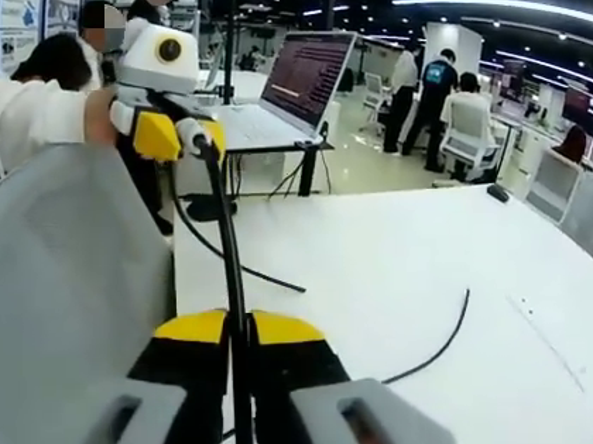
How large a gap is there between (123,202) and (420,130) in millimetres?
3841

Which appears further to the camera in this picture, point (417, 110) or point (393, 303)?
point (417, 110)

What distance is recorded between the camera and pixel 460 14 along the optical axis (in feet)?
13.394

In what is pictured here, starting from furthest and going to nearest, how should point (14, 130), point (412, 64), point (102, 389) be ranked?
point (412, 64)
point (14, 130)
point (102, 389)

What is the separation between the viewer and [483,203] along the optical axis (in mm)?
846

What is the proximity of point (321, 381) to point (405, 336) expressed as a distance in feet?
1.248

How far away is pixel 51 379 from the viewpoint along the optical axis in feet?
0.537

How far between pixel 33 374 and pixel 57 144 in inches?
9.73

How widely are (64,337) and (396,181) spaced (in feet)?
10.021

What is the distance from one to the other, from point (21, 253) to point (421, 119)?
396.5cm

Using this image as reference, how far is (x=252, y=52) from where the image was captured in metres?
4.165

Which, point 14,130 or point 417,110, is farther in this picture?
point 417,110

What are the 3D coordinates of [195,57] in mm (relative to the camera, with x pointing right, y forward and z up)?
(-95, 244, 160)

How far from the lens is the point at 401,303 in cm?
44.8

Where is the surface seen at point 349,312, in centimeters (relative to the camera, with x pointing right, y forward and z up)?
(8.1, 42.3, -13.4)

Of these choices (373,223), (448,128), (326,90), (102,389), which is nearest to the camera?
(102,389)

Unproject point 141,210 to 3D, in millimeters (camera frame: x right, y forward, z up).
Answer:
(-231, 404, 12)

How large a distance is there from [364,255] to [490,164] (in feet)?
8.783

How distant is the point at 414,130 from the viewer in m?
3.565

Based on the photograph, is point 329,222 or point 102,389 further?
point 329,222

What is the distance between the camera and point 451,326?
1.346 feet

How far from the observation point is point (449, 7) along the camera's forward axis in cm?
395.5

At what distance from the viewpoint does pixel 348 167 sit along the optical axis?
122.48 inches
